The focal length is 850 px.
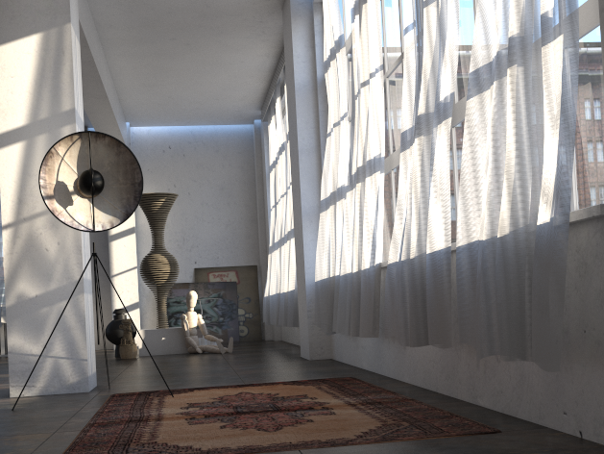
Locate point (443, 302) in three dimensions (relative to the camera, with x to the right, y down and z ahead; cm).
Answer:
(72, 38, 431)

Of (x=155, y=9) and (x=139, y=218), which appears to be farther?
(x=139, y=218)

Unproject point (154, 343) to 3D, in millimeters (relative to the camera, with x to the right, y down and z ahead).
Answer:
(-2089, 1652, 11997)

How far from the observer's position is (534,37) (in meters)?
3.39

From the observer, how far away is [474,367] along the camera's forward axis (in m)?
4.40

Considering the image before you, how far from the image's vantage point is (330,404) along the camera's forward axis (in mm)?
4741

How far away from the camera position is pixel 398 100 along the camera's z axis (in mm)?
6234

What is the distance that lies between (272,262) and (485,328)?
9984 mm

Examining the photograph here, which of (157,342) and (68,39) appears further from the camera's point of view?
(157,342)

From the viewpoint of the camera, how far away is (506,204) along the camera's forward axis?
3346 mm

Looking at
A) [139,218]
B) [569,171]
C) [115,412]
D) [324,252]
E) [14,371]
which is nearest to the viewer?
[569,171]

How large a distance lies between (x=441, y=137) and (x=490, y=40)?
681 mm

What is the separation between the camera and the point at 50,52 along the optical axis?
267 inches

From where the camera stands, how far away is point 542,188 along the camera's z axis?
10.3 feet

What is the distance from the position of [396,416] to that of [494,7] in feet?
6.46

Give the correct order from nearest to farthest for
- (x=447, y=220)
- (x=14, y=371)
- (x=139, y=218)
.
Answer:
(x=447, y=220) < (x=14, y=371) < (x=139, y=218)

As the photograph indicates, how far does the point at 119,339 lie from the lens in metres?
12.1

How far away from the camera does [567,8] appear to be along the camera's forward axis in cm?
309

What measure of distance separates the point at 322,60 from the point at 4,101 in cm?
359

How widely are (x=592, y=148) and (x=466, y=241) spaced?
767 millimetres

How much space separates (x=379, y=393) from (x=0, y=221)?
11.6m

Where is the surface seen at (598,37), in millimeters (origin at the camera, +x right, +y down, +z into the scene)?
(1124, -717, 3251)
